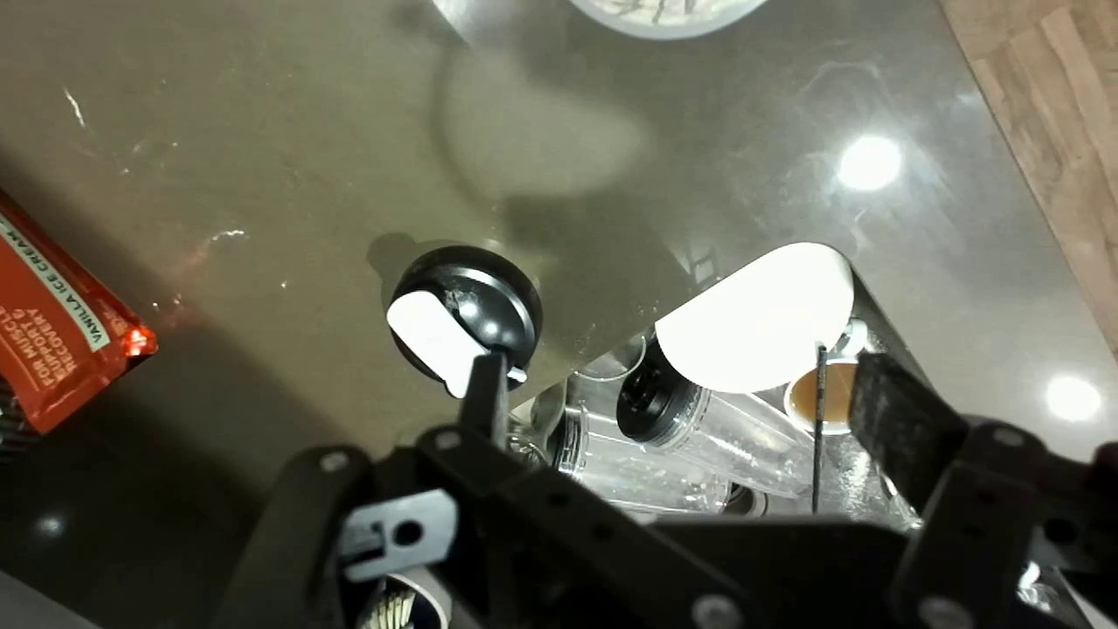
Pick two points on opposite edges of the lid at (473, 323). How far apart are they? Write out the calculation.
Actual size ≈ 9.4 cm
Endpoints: (406, 271), (527, 365)
Size in the image = √((527 - 406)² + (365 - 271)²) = 153 px
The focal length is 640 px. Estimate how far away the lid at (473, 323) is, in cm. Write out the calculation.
Distance from the camera = focal length × actual size / size in the image = 640 × 9.4 / 153 = 39.3 cm
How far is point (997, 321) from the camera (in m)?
0.38
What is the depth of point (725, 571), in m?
0.08
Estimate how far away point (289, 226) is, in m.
0.40
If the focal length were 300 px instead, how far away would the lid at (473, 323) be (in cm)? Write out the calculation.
Distance from the camera = focal length × actual size / size in the image = 300 × 9.4 / 153 = 18.4 cm
